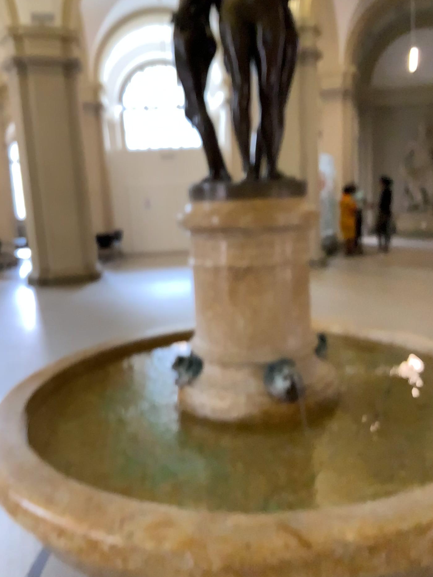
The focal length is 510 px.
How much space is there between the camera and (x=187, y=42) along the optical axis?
68.6 inches

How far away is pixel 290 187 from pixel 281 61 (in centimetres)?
46

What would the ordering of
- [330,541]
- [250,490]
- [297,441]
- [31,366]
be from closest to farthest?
[330,541], [250,490], [297,441], [31,366]

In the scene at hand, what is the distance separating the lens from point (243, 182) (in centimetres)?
177

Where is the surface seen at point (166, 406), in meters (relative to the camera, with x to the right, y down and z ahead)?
(-0.20, 0.47, 2.04)

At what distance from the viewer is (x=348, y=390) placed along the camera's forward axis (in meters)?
1.98

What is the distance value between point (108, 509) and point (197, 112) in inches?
52.8

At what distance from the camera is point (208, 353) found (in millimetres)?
1841

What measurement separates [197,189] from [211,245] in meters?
0.22

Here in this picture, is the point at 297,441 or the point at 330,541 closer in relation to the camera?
the point at 330,541

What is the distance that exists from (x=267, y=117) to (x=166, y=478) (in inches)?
49.7

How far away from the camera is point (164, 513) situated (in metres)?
1.15

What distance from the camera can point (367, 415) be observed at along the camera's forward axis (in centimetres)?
182

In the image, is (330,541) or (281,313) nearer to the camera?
(330,541)

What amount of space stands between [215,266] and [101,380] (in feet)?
3.03

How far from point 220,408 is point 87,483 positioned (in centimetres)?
51

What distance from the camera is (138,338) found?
275 cm

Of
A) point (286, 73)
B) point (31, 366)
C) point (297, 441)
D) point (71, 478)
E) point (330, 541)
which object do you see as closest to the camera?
point (330, 541)

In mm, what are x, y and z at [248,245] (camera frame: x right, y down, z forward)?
(108, -145, 1711)

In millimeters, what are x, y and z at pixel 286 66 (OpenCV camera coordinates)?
(254, -816, 1856)

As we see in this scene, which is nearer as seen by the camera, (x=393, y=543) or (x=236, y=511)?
(x=393, y=543)

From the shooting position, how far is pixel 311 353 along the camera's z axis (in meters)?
1.99

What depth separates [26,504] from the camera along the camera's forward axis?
4.23 ft
